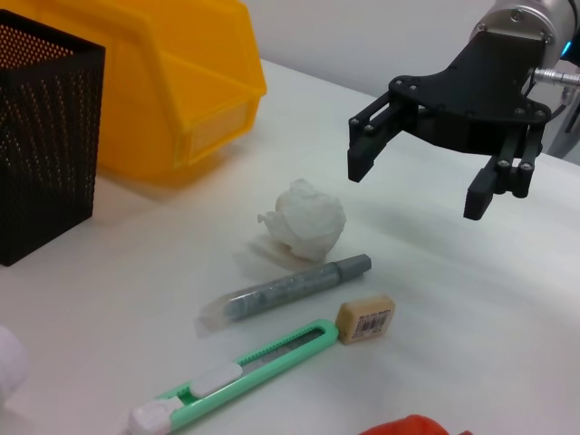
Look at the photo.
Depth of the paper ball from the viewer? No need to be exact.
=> Approximately 0.35m
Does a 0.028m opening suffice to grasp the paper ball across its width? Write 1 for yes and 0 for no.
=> 0
